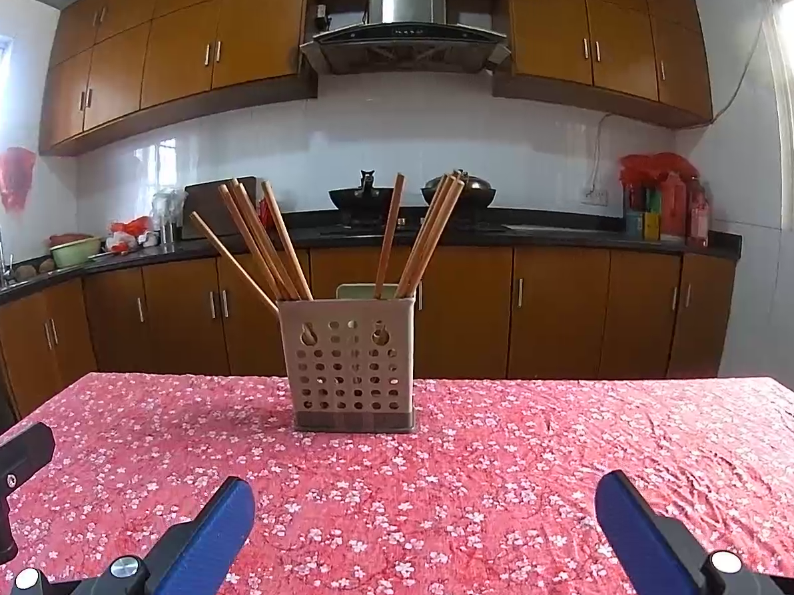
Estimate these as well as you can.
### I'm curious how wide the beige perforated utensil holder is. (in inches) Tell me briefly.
About 4.9 inches across.

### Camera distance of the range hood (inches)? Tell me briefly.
Somewhere near 48.8 inches.

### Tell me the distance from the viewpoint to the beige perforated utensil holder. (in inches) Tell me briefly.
About 15.2 inches.

